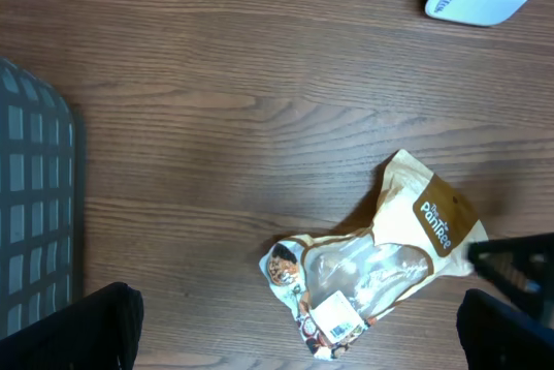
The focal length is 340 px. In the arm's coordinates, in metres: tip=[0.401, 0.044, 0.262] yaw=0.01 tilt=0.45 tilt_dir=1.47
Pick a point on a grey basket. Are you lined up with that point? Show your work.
Grey basket: pixel (24, 127)
Spot straight below the gripper: (282, 213)
Offset right in the image ≈ -0.187 m
Offset up in the image ≈ 0.071 m
Image right, in the arm's axes = (cos(yaw), sin(yaw)) = (cos(0.01), sin(0.01)) = (1.000, 0.010)
Image up, in the arm's axes = (-sin(yaw), cos(yaw)) = (-0.010, 1.000)
Move = offset right × image right + offset up × image up = -0.187 × (1.000, 0.010) + 0.071 × (-0.010, 1.000) = (-0.188, 0.069) m
Target = tip + move = (0.401, 0.044) + (-0.188, 0.069) = (0.213, 0.113) m
Length of the move = √((-0.188)² + 0.069²) = 0.200 m
Lined up (within 0.02 m)? 0.200 ≥ 0.02, so no
